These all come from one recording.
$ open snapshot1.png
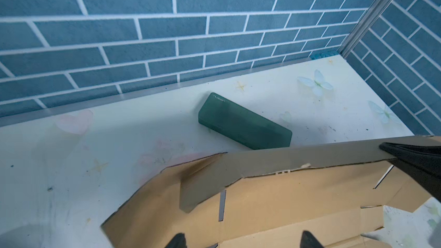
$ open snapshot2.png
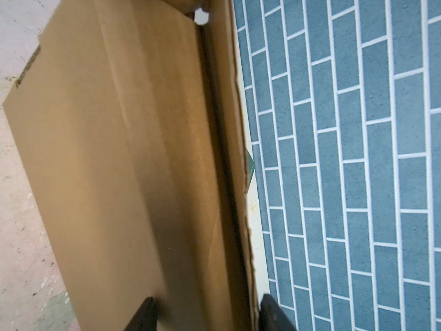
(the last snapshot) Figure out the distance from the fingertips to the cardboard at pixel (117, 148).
approximately 7.1 centimetres
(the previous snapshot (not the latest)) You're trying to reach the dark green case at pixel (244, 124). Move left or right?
right
